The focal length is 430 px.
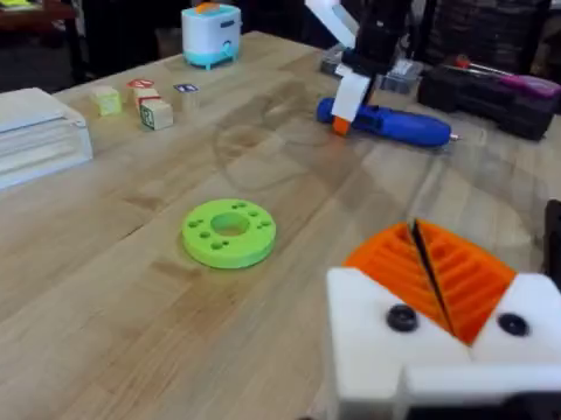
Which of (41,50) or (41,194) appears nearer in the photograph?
(41,194)

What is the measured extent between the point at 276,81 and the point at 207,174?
0.36 metres

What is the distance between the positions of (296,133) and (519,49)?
125.1cm

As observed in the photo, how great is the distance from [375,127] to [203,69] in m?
0.36

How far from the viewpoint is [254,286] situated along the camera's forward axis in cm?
37.9

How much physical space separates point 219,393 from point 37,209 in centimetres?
27.4

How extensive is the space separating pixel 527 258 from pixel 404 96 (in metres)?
0.45

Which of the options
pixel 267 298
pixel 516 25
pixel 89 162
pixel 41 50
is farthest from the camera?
pixel 41 50

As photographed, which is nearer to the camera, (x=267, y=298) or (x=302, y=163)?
(x=267, y=298)

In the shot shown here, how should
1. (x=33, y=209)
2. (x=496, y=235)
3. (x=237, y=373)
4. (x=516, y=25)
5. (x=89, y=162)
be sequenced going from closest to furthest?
(x=237, y=373) < (x=33, y=209) < (x=496, y=235) < (x=89, y=162) < (x=516, y=25)

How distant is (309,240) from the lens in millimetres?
436

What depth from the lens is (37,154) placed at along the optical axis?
1.602 ft

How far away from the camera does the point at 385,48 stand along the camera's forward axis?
0.56 metres

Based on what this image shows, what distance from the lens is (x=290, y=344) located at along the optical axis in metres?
0.33

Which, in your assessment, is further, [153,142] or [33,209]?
[153,142]

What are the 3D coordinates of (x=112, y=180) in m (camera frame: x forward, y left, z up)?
(0.491, 0.187, 0.033)

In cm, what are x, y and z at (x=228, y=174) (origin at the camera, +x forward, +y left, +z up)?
(52.3, 6.2, 4.3)

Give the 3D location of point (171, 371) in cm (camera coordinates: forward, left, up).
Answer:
(30.7, 7.7, -11.5)

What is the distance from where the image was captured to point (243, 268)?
395 mm

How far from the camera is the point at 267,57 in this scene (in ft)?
2.97

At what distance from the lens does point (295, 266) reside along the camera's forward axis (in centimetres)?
40.4

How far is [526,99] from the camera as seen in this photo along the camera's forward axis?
0.69 metres

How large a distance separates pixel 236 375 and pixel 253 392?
0.059 ft
